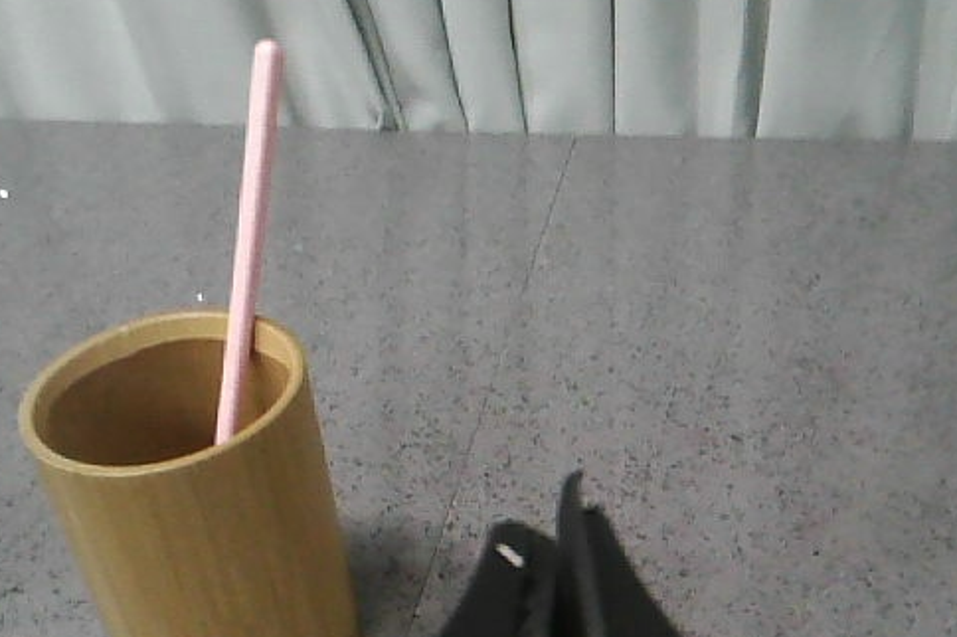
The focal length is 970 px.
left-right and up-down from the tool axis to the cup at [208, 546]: 9.7 centimeters left, then 8.5 centimeters down
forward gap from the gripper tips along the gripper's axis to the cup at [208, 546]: 14.0 centimeters
